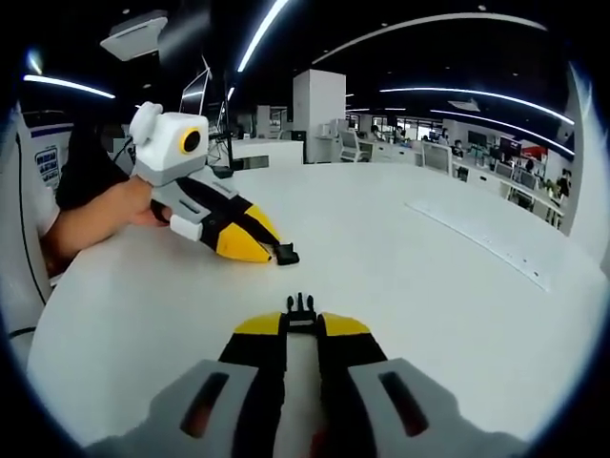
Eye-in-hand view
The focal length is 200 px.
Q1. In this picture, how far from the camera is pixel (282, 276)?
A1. 17.2 centimeters

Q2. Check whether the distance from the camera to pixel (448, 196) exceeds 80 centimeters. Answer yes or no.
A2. No

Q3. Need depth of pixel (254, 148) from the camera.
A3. 188.9 centimeters

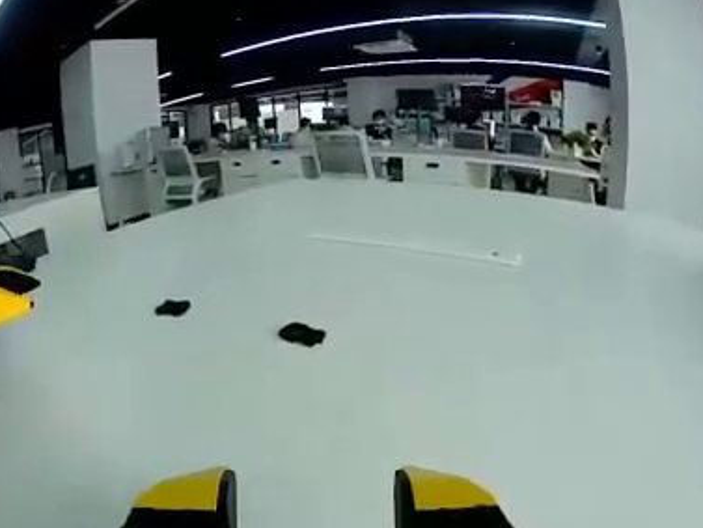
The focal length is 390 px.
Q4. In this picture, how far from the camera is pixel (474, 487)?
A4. 8.9 centimeters

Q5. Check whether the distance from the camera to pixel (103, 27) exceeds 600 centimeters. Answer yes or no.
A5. No

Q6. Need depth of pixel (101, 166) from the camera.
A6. 397.2 centimeters

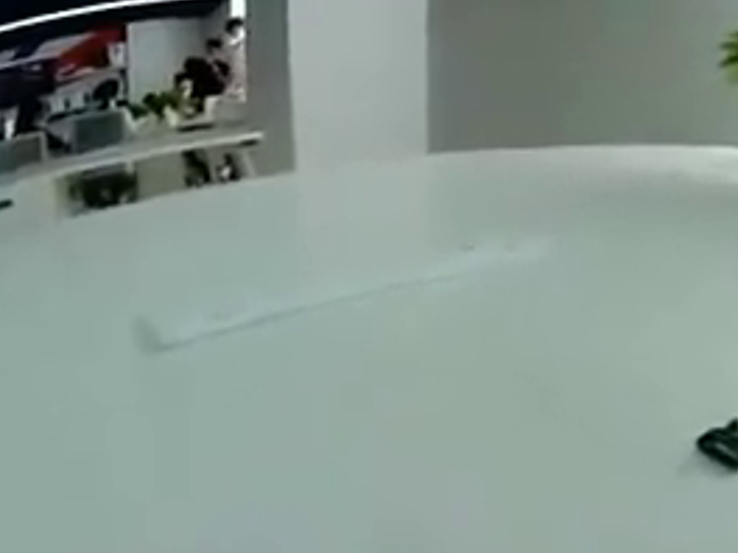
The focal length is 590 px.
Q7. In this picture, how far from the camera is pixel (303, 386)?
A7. 26.8 centimeters

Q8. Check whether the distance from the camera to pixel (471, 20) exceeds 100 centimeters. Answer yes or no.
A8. Yes

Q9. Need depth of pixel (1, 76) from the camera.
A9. 363.4 centimeters

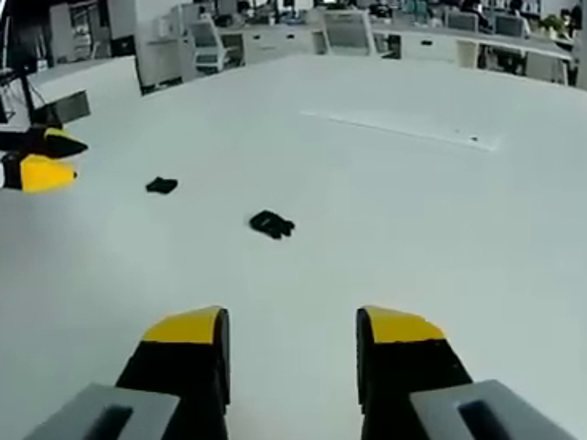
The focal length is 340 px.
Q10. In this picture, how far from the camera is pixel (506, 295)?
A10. 17.4 centimeters

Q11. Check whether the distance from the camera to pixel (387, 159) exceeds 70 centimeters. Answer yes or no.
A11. No

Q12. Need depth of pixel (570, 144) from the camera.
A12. 33.0 centimeters

